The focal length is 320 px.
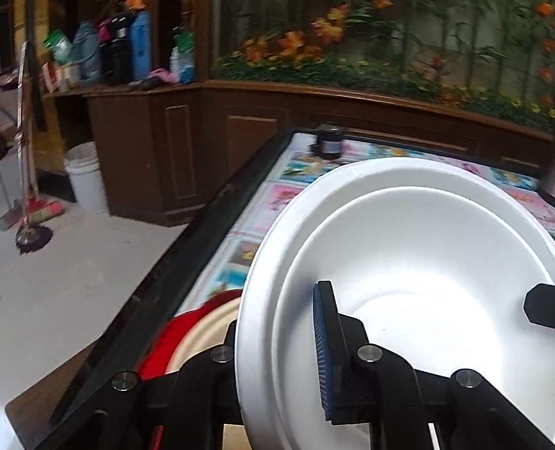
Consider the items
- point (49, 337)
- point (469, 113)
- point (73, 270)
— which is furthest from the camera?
point (73, 270)

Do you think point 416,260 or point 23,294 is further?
point 23,294

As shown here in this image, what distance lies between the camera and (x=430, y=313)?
0.134m

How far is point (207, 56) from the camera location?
1323mm

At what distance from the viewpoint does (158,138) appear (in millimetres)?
1421

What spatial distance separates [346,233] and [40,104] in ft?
7.230

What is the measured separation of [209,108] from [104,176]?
2.364 feet

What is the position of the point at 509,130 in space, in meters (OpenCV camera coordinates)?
(1.018, -0.405, 1.113)

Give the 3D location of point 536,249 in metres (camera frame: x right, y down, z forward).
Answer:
(0.122, 0.014, 0.117)

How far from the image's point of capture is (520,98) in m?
1.115

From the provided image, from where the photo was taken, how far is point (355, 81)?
1271mm

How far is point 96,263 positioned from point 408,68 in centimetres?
169.9

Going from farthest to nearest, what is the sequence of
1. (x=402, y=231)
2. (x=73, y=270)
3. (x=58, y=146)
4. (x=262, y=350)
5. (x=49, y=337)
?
(x=58, y=146) → (x=73, y=270) → (x=49, y=337) → (x=402, y=231) → (x=262, y=350)

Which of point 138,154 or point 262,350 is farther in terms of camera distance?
point 138,154

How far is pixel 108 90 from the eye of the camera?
1314mm

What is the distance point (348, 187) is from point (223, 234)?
0.987ft

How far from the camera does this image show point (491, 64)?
108.8 cm

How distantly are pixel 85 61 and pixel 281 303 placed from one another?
5.827ft

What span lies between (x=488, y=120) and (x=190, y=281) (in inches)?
53.97

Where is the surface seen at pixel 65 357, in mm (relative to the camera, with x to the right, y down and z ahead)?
(-800, 508, 957)

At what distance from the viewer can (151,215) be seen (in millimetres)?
1653

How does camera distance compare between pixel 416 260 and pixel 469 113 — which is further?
pixel 469 113

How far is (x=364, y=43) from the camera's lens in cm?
118.9
